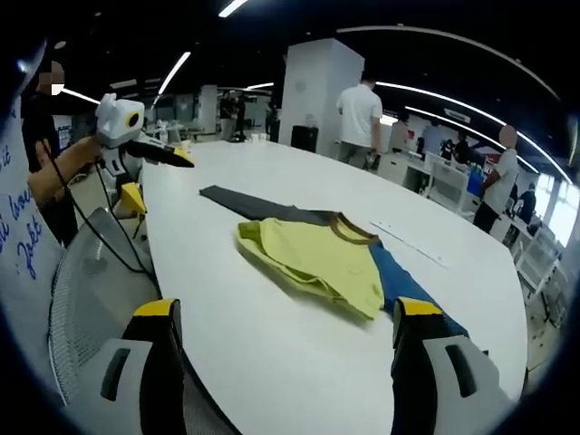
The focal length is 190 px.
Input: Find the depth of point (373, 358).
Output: I'd estimate 20.5cm.
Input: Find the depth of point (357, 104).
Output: I'd estimate 175.5cm.
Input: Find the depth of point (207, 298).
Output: I'd estimate 28.0cm.
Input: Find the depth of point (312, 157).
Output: I'd estimate 126.8cm.
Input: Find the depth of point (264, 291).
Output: I'd estimate 31.2cm.
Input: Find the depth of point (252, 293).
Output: I'd estimate 30.4cm.
